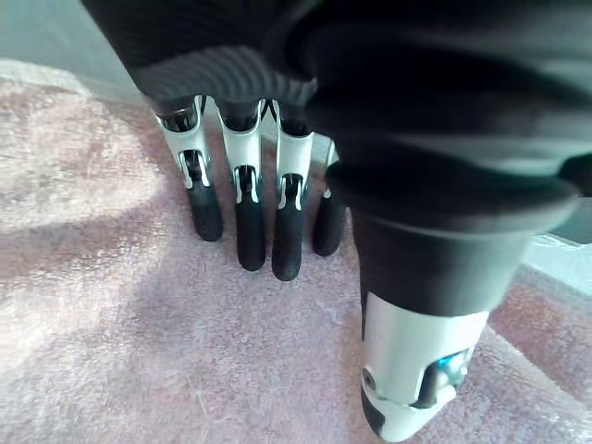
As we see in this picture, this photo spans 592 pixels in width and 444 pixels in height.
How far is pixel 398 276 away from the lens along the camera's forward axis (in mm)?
58

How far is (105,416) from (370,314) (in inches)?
4.49

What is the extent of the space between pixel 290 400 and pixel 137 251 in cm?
9.7

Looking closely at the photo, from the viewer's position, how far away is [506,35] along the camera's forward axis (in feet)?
0.12

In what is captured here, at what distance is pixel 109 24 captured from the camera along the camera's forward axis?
6.2cm

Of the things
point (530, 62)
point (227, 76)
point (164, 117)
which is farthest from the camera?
point (164, 117)

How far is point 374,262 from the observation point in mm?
61

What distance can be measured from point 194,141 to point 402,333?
0.12 meters

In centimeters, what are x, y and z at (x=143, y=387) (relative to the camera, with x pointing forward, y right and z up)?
(11.6, -6.6, -6.6)

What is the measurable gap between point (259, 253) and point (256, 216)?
0.060 feet

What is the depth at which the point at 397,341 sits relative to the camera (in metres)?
0.06

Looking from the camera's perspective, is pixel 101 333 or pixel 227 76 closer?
pixel 227 76

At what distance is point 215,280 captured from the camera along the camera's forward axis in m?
0.14

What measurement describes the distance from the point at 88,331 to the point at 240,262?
0.07 m

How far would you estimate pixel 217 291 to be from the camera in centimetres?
13.6

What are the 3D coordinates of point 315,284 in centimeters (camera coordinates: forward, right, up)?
(14.3, 0.7, -2.8)

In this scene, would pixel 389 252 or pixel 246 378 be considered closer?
pixel 389 252

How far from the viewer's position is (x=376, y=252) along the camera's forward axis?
5.9 centimetres

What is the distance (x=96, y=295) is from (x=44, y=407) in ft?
0.14

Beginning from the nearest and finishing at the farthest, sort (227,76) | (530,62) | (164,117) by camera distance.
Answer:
(530,62)
(227,76)
(164,117)

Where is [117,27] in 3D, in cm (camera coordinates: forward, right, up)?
(6.2, -4.2, 4.5)

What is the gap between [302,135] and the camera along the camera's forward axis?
0.12m
